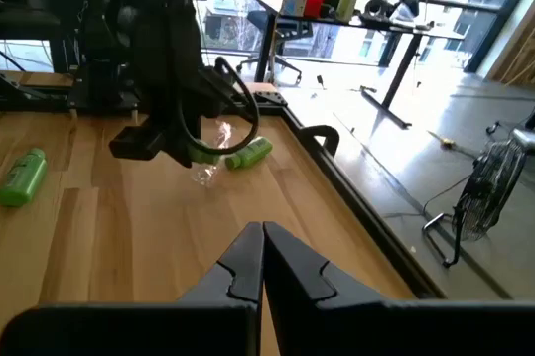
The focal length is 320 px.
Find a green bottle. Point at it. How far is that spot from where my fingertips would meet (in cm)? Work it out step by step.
Where the fingertips would meet: pixel (267, 231), depth ≈ 10.9 cm
Green bottle: pixel (27, 172), depth ≈ 41.3 cm
Ahead = object depth - fingertip depth = 41.3 - 10.9 = 30.4 cm
Right of the fingertips ≈ -28.1 cm
Down from the fingertips ≈ -2.5 cm
Straight-line distance = √(ahead² + right² + down²) = √(30.4² + (-28.1)² + (-2.5)²) = 41.5 cm
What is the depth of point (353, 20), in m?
2.37
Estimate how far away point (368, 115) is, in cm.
306.8
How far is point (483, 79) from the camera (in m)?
4.65
